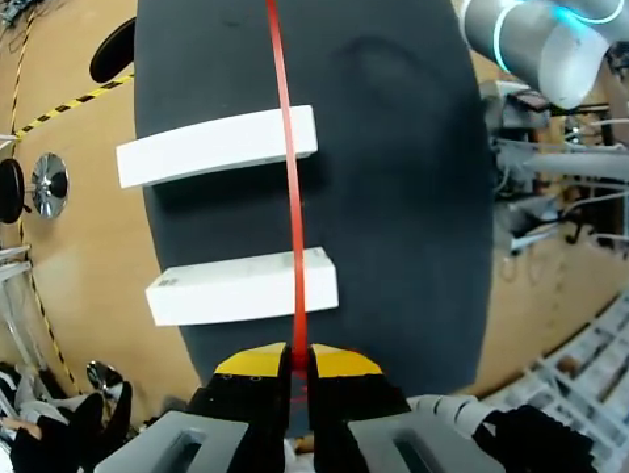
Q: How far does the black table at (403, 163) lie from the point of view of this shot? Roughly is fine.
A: Its depth is about 19 in.
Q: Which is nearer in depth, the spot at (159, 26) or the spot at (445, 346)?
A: Closer: the spot at (159, 26)
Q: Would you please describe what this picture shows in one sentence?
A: A gripper with black and yellow fingers is seen from above a dark table with two long white blocks on it, and a thin red strip runs from between the fingers across the scene.
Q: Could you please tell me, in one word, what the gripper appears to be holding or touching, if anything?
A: Strap
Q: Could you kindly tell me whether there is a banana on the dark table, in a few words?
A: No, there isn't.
